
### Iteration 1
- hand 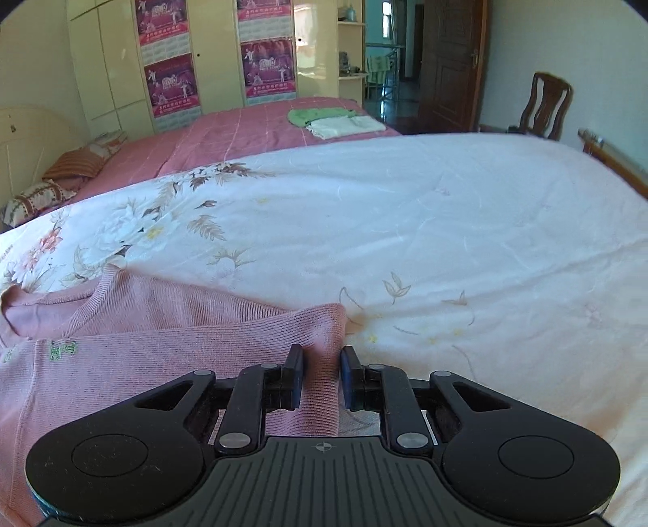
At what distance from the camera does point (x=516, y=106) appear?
Roughly 69.1 in.
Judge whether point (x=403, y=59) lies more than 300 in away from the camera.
No.
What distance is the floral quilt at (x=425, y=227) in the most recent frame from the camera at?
Roughly 9.5 in.

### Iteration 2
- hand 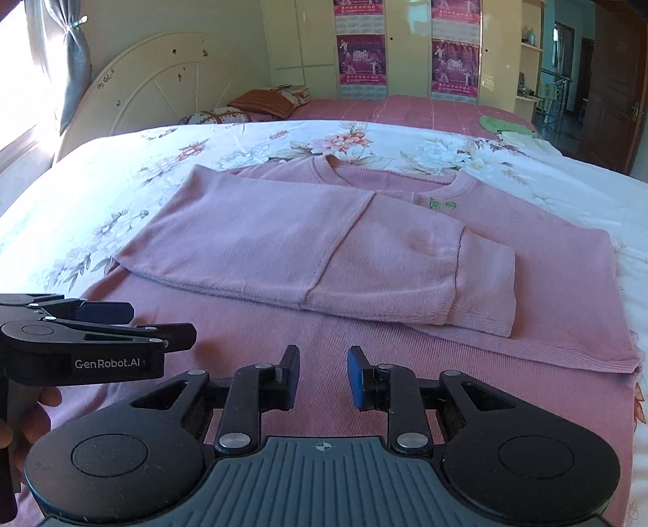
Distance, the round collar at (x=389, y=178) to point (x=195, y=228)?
Roughly 8.9 in.
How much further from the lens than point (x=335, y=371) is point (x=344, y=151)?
Roughly 9.0 in.

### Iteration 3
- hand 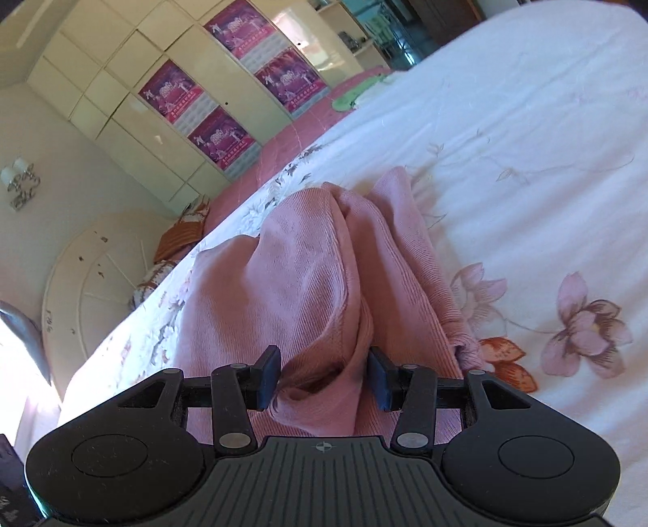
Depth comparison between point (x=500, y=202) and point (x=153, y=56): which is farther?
Point (x=153, y=56).
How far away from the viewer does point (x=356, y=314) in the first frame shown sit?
Roughly 7.3 in.
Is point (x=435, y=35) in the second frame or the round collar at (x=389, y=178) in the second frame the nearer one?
The round collar at (x=389, y=178) in the second frame.
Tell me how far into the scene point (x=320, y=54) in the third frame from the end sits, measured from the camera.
Roughly 72.7 in.
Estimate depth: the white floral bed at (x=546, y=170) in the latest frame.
Roughly 6.7 in.
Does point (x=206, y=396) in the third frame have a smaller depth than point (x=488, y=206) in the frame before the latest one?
Yes.
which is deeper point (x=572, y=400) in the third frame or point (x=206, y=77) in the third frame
Point (x=206, y=77) in the third frame.
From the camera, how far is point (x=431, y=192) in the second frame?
Roughly 12.3 in.
